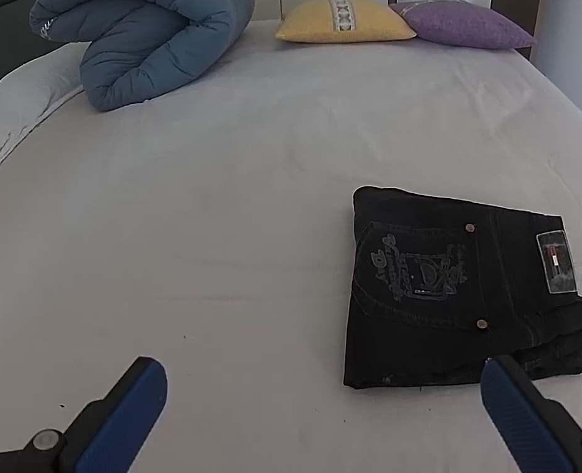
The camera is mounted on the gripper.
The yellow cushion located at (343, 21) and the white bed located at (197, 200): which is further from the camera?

The yellow cushion

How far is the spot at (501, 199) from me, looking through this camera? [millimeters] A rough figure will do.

470 millimeters

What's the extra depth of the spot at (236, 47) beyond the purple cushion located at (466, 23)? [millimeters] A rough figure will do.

200 millimeters

